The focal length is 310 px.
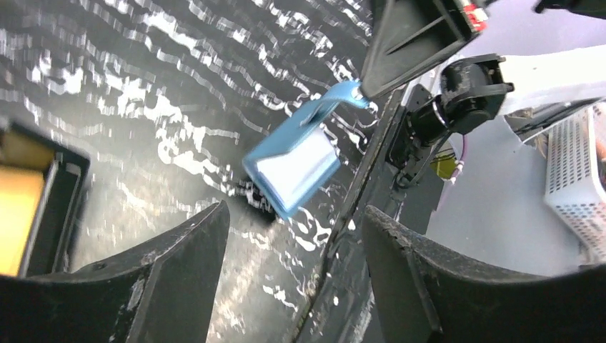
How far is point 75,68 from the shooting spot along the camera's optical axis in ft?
1.001

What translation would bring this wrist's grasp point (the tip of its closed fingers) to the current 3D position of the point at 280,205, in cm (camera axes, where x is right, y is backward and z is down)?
(-1.4, -14.7, 1.2)

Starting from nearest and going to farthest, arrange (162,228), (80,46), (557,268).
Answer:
(162,228)
(80,46)
(557,268)

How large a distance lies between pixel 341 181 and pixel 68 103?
12.28 inches

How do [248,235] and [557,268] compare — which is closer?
[248,235]

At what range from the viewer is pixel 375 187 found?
1.441ft

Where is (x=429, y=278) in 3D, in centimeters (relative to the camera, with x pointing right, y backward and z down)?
(3.2, -7.4, 2.5)

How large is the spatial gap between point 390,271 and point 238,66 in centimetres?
35.7

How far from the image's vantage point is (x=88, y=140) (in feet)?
0.948

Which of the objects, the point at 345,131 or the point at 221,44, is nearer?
the point at 221,44

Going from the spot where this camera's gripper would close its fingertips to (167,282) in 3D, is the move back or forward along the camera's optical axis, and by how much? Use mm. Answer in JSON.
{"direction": "back", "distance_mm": 66}

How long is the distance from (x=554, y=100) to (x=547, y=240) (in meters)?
0.340

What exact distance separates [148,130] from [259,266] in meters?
0.182

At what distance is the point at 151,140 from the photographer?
316mm

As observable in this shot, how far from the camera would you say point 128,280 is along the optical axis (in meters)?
0.065

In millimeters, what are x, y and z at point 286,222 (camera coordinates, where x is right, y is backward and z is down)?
(-12, -354, 55)

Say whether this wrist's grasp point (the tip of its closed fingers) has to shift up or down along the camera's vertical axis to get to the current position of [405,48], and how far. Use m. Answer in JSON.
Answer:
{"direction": "up", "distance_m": 0.111}

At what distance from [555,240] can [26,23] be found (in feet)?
2.909

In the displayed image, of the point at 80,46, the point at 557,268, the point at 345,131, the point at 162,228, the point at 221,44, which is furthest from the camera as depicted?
the point at 557,268

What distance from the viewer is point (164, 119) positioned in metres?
0.329

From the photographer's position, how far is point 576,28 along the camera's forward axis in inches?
21.64

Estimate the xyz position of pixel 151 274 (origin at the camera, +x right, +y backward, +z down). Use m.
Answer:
(-0.036, -0.075, 0.024)

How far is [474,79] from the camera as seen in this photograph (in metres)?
0.403

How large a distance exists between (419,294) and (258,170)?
22.3cm

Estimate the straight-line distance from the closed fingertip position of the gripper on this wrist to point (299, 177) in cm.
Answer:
15.0

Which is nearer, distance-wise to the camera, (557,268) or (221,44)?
(221,44)

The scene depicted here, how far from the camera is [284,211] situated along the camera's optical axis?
0.299 m
